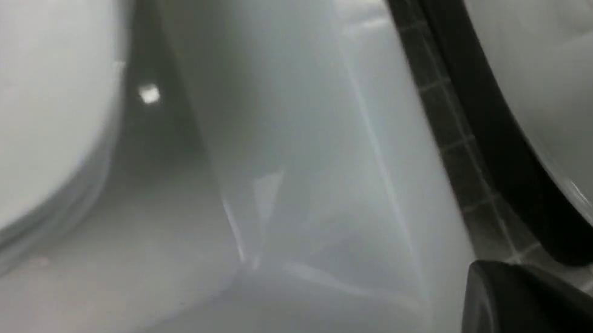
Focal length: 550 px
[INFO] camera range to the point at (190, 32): 25.9 cm
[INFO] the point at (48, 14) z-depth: 14.9 cm
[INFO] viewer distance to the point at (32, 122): 14.0 cm
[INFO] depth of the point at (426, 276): 15.1 cm
